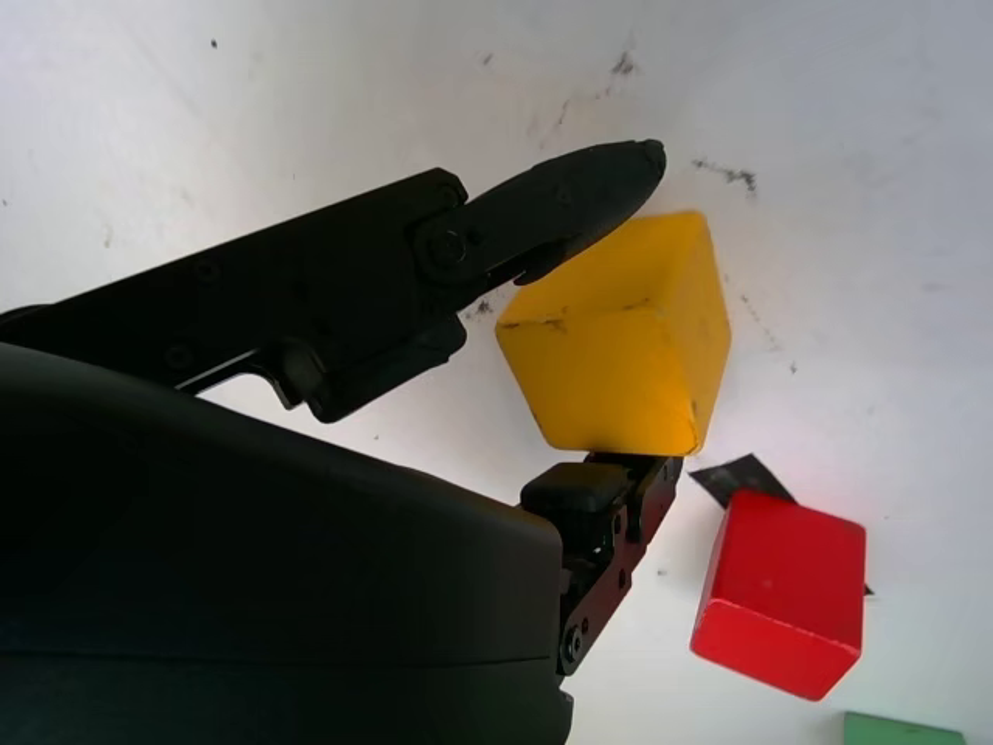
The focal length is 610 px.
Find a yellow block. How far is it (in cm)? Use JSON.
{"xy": [615, 342], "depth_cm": 14.4}
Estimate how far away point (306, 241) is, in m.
0.08
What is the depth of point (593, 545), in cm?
12.2
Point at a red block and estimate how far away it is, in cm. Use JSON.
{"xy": [781, 606], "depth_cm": 19.7}
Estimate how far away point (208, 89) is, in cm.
21.6
